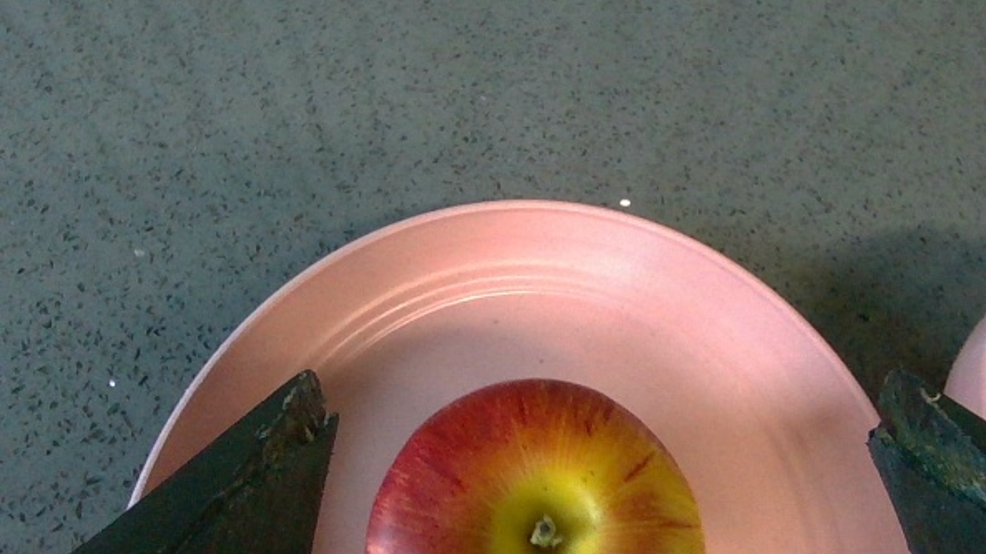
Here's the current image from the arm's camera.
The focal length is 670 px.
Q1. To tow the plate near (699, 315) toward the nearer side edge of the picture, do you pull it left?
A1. no

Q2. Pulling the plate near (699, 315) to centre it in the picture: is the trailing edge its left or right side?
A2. right

